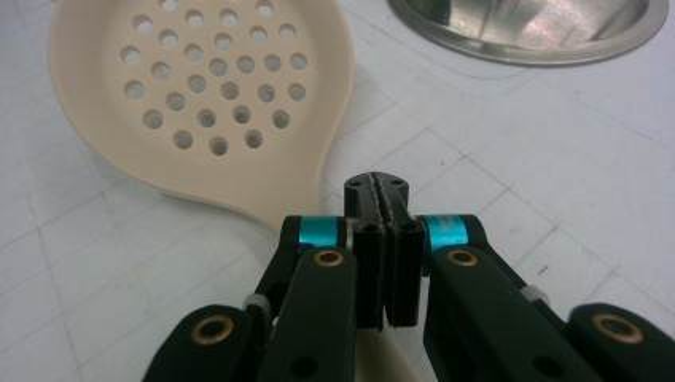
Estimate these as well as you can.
1. Guess how far the spot at pixel (118, 280) is from the lens. Measure in cm.
11.4
2. Guess how far the bowl @ (198, 96) is from the lens. Measure in cm.
12.3
3. Guess how far the spot at pixel (285, 277) is from the lens. Measure in cm.
7.5
4. Guess how far the spot at pixel (550, 282) is from the lens. Measure in cm.
10.4
5. Guess how far the spot at pixel (427, 269) is from the lens. Measure in cm.
7.9
6. Guess how far the spot at pixel (518, 26) is from the lens. Measure in cm.
16.7
